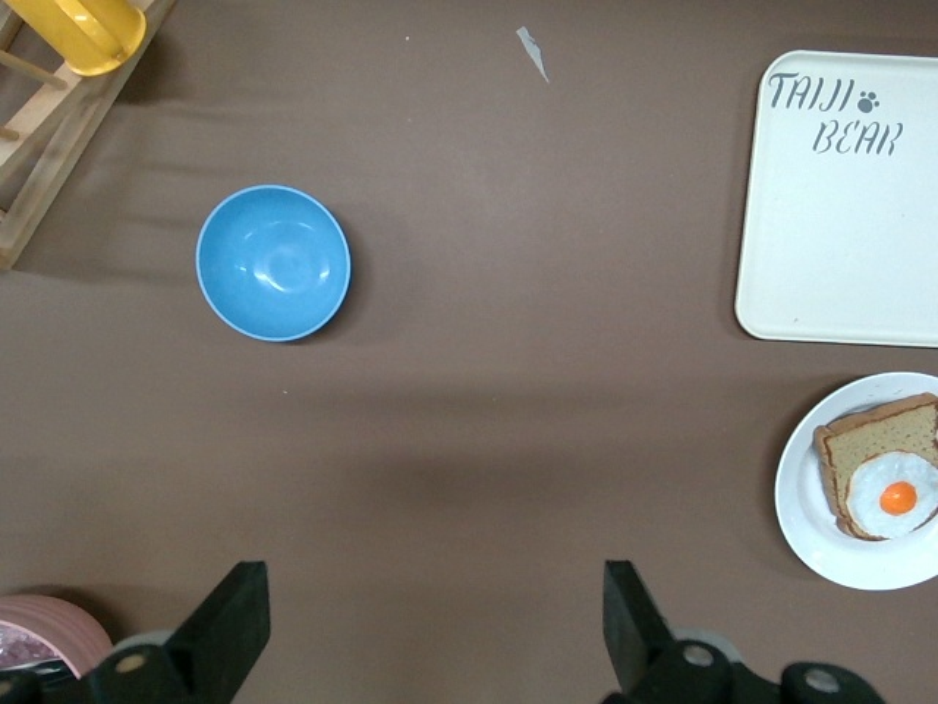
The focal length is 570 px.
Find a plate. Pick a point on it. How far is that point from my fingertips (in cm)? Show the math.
Where the fingertips would meet: pixel (438, 573), depth: about 16.4 cm
Plate: pixel (839, 253), depth: about 54.4 cm
Forward = object depth - fingertip depth = 54.4 - 16.4 = 38.0 cm
Right of the fingertips: about 36.3 cm
Down from the fingertips: about -16.4 cm
Total distance = sqrt(forward^2 + right^2 + down^2) = sqrt(38.0^2 + 36.3^2 + (-16.4)^2) = 55.1 cm
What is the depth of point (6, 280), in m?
0.541
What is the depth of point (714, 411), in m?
0.567
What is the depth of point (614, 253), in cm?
54.3
